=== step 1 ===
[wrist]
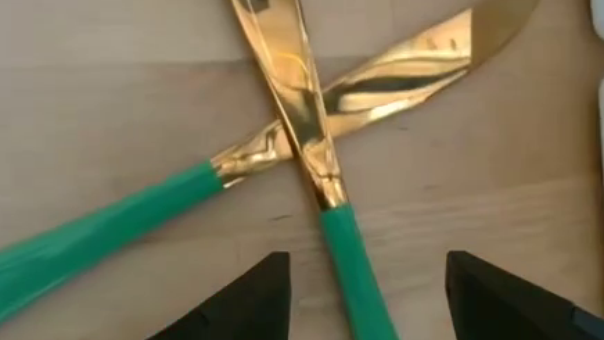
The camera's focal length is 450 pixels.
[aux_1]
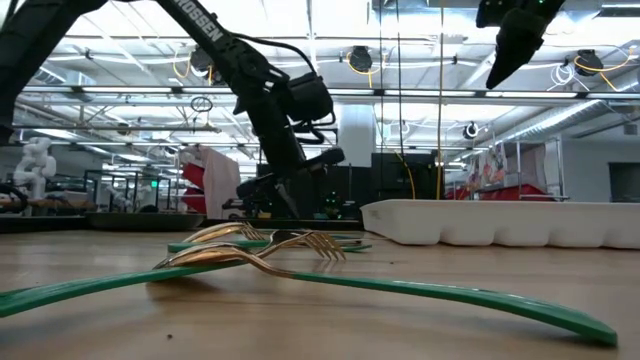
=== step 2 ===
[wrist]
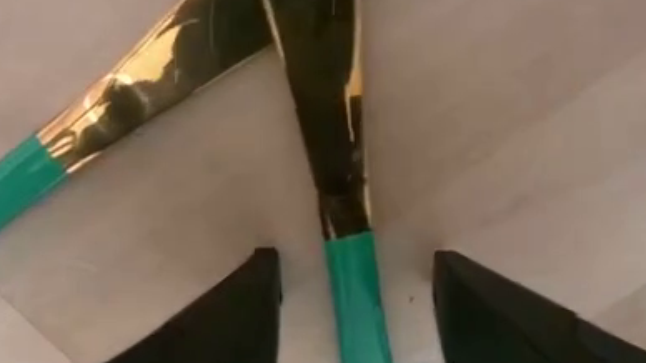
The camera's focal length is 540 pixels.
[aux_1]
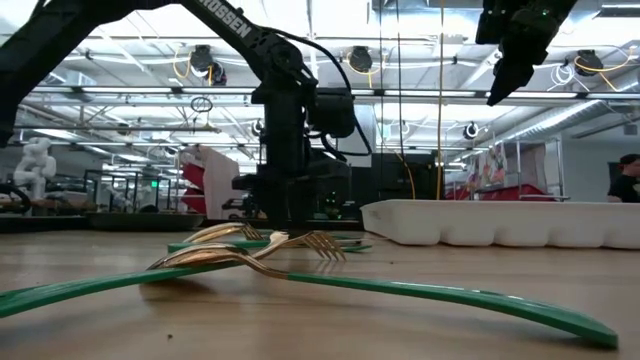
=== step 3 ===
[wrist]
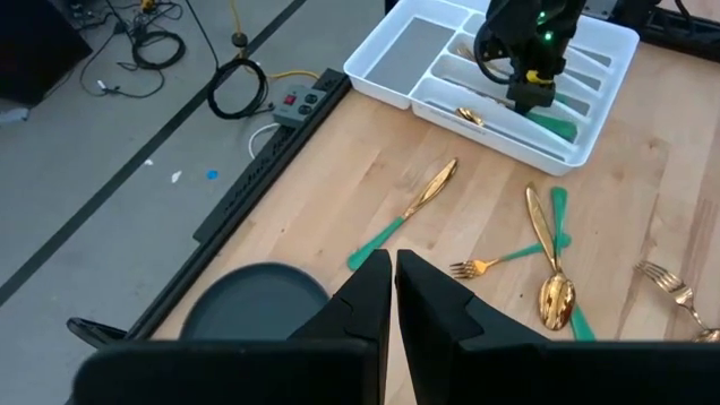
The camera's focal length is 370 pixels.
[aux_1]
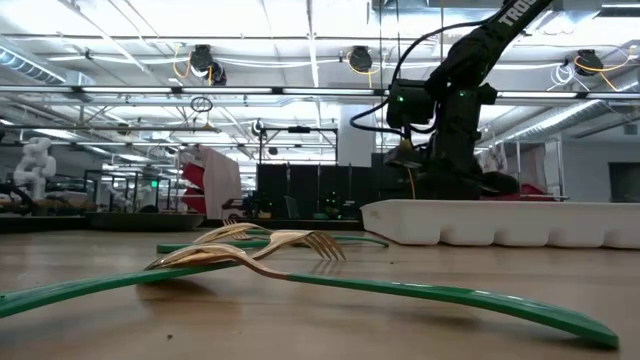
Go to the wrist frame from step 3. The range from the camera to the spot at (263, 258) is 510mm.
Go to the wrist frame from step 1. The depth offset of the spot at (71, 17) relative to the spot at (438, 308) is -29mm.
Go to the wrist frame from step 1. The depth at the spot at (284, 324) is 96mm.
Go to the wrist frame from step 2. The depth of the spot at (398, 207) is 107mm.
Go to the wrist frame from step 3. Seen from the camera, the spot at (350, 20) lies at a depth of 2096mm.
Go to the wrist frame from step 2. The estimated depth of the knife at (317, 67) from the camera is 99mm.
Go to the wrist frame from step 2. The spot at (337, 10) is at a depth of 96mm.
